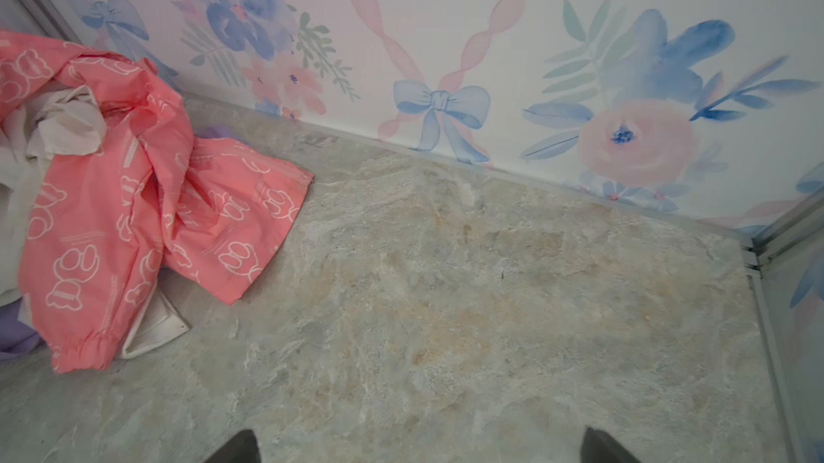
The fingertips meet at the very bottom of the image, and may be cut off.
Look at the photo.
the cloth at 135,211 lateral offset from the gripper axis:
Left 30.9 centimeters
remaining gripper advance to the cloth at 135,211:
29.4 centimeters
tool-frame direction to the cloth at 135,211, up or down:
Down
